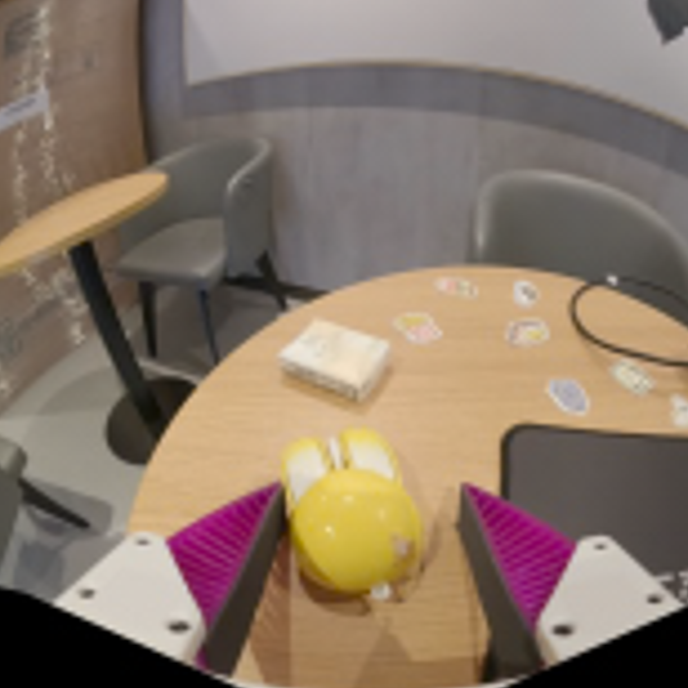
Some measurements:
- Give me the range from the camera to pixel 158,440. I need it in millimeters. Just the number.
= 1183
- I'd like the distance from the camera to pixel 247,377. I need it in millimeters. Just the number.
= 281
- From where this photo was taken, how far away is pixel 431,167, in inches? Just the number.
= 47
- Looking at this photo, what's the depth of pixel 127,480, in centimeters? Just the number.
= 107
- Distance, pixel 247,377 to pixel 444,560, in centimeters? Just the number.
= 18
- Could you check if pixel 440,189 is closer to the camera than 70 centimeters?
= no
